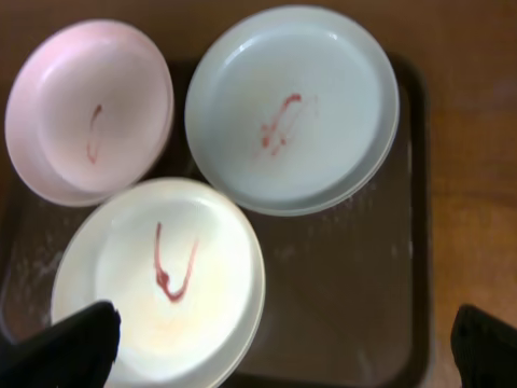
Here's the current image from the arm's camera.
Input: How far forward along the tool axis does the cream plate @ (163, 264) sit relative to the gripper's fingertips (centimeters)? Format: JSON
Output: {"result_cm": 18.6}
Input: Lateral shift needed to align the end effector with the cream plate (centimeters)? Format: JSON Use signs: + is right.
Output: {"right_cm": -10.9}
